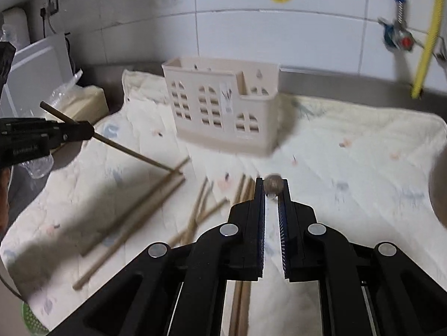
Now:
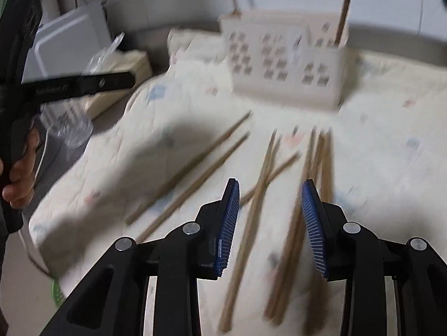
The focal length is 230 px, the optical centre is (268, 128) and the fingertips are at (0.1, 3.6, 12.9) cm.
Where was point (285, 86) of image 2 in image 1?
[221, 132]
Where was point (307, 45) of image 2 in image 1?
[239, 95]
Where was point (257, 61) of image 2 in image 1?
[194, 108]
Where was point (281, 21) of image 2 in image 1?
[215, 72]
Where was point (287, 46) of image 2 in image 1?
[220, 96]
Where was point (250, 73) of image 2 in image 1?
[190, 119]
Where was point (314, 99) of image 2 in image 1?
[248, 144]
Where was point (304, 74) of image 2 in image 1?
[236, 122]
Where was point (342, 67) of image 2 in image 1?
[274, 113]
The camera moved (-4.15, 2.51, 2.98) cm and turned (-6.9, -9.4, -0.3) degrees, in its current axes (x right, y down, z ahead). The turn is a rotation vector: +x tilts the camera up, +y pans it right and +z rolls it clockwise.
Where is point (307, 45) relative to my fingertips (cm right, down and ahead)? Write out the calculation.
In image 1: (239, 95)
Lens distortion: too large to triangulate
Depth ≈ 29.0 cm
Right of the camera ≈ 5.2 cm
Down from the camera ≈ -11.0 cm
From the fingertips = (right, down, depth) - fingertips = (5.2, -11.0, 29.0) - (0.1, 3.6, 12.9) = (5.1, -14.6, 16.1) cm
Would closing now pinch that exact spot? no
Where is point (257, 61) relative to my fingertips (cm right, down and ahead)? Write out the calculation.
In image 1: (194, 108)
Lens distortion: too large to triangulate
Depth ≈ 33.9 cm
Right of the camera ≈ -1.7 cm
Down from the camera ≈ -10.2 cm
From the fingertips = (right, down, depth) - fingertips = (-1.7, -10.2, 33.9) - (0.1, 3.6, 12.9) = (-1.8, -13.8, 21.0) cm
Would closing now pinch that exact spot? no
